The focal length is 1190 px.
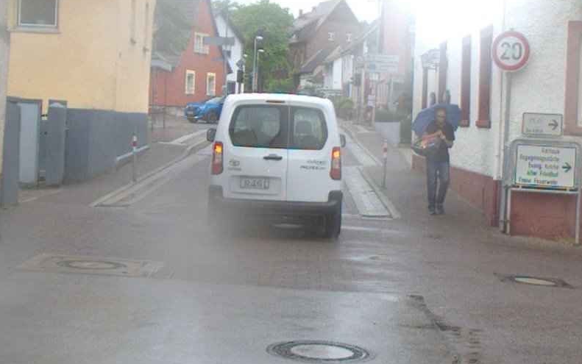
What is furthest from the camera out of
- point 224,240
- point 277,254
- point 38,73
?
point 38,73

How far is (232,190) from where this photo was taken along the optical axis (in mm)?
15027

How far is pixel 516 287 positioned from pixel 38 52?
19.7 meters

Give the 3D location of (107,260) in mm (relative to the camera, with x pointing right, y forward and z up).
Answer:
(-1895, 12238, -769)

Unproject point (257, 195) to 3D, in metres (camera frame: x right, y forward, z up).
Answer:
(-0.42, 15.03, -0.15)

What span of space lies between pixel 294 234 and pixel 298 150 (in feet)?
4.09

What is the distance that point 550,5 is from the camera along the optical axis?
25.1 ft

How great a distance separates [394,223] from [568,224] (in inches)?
417

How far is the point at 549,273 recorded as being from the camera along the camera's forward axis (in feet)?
24.8

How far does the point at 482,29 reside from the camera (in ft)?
67.9

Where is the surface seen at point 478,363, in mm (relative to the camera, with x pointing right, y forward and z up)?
(1181, 7539, -1089)

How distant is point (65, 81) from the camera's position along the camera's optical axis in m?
25.8

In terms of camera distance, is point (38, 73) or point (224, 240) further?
point (38, 73)

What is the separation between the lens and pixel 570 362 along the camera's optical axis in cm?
745

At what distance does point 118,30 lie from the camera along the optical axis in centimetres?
2576

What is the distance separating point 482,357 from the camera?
7637 millimetres

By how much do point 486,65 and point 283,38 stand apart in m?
6.42

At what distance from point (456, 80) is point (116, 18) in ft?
24.6

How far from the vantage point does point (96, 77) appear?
2587 cm

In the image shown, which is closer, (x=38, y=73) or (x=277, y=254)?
(x=277, y=254)

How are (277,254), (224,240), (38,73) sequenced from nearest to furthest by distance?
(277,254)
(224,240)
(38,73)

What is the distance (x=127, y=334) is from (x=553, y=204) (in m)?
3.16
